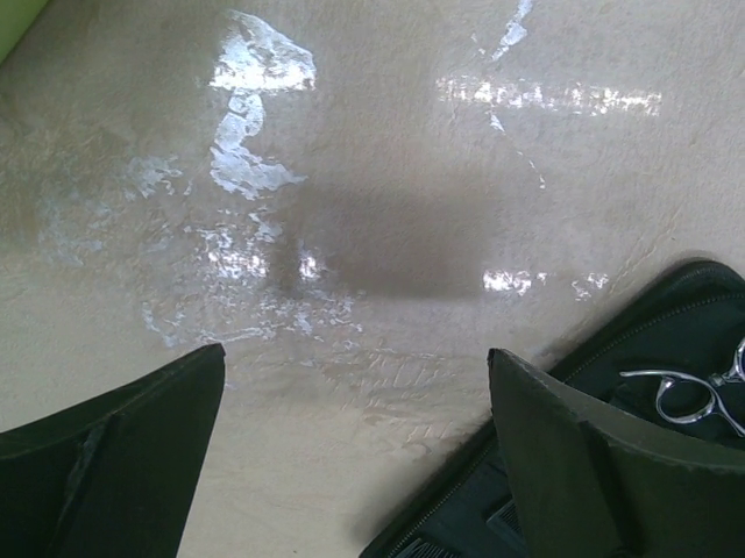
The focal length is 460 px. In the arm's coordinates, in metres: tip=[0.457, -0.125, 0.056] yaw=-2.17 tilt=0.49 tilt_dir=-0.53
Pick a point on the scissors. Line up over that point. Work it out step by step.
Scissors: pixel (717, 401)
Going straight down, the gripper lands at: (362, 310)
Error right in the image ≈ 0.144 m
Error up in the image ≈ -0.032 m
Image right, in the arm's axes = (cos(yaw), sin(yaw)) = (cos(-2.17), sin(-2.17)) = (-0.564, -0.826)
Image up, in the arm's axes = (-sin(yaw), cos(yaw)) = (0.826, -0.564)
Move = error right · image right + error up · image up = 0.144 · (-0.564, -0.826) + (-0.032) · (0.826, -0.564) = (-0.108, -0.101) m
Target = tip + move = (0.457, -0.125) + (-0.108, -0.101) = (0.349, -0.226) m
Length of the move = √((-0.108)² + (-0.101)²) = 0.148 m
Already lined up (within 0.02 m)? 0.148 ≥ 0.02, so no
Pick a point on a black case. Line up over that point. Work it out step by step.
Black case: pixel (683, 326)
Going straight down, the gripper lands at: (362, 310)
Error right in the image ≈ 0.125 m
Error up in the image ≈ 0.000 m
Image right, in the arm's axes = (cos(yaw), sin(yaw)) = (cos(-2.17), sin(-2.17)) = (-0.564, -0.826)
Image up, in the arm's axes = (-sin(yaw), cos(yaw)) = (0.826, -0.564)
Move = error right · image right + error up · image up = 0.125 · (-0.564, -0.826) + 0.000 · (0.826, -0.564) = (-0.070, -0.103) m
Target = tip + move = (0.457, -0.125) + (-0.070, -0.103) = (0.387, -0.228) m
Length of the move = √((-0.070)² + (-0.103)²) = 0.125 m
Already lined up (within 0.02 m)? 0.125 ≥ 0.02, so no
